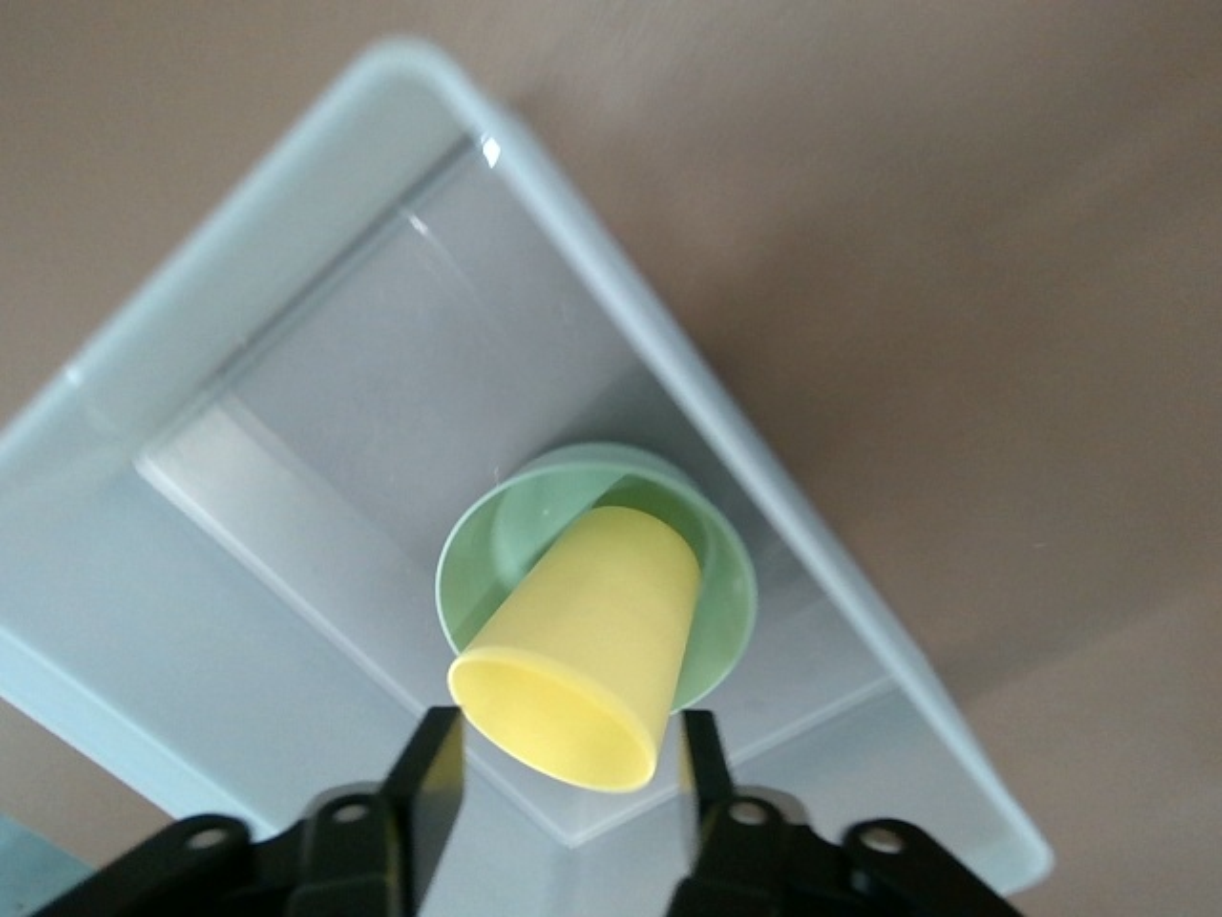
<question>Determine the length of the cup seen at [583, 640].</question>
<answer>From one end to the other, the cup seen at [583, 640] is roughly 10.1 centimetres.</answer>
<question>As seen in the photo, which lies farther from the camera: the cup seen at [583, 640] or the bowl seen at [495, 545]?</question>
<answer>Comparing how far the cup seen at [583, 640] and the bowl seen at [495, 545] are from the camera, the farther is the bowl.</answer>
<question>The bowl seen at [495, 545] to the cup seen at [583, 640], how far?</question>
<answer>The 3D distance between the bowl seen at [495, 545] and the cup seen at [583, 640] comes to 10.8 centimetres.</answer>
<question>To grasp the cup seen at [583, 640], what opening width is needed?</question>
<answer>The real width of the cup seen at [583, 640] is roughly 6.2 centimetres.</answer>
